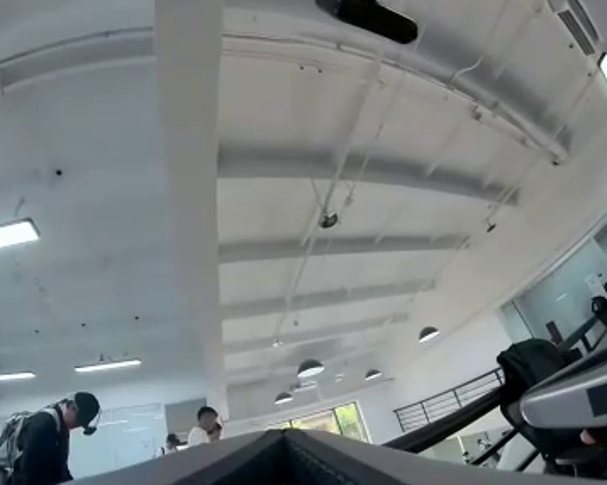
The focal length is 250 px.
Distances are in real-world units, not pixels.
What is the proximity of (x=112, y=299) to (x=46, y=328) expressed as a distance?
1745 millimetres

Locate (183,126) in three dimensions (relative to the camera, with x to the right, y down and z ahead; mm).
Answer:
(-425, -446, 897)

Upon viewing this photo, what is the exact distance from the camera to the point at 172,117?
0.856 meters

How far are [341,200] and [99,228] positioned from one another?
312.4 centimetres

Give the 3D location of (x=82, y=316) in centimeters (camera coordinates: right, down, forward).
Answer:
(-393.5, 110.2, 351.4)

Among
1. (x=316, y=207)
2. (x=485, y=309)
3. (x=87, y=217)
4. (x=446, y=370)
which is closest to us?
(x=87, y=217)

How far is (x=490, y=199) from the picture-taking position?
14.753ft

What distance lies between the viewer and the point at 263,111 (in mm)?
2483

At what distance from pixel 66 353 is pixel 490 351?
988.6 centimetres

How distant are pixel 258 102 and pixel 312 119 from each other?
0.596m

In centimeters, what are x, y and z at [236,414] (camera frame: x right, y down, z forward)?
(-198.3, 507.2, 634.3)

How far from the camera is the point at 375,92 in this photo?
2.585 meters

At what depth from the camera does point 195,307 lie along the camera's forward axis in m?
1.727

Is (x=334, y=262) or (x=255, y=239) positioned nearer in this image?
(x=255, y=239)

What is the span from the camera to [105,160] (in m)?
2.218

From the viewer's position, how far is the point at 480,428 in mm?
4904

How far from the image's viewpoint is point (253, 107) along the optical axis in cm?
242.6

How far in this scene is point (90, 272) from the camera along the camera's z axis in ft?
9.949

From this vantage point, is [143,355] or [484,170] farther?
[143,355]

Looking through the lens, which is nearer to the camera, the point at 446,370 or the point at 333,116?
the point at 333,116

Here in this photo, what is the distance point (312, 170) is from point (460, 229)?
4064 mm

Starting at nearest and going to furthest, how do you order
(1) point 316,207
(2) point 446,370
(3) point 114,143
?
(3) point 114,143 → (1) point 316,207 → (2) point 446,370

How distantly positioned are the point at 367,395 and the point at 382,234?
231.13 inches
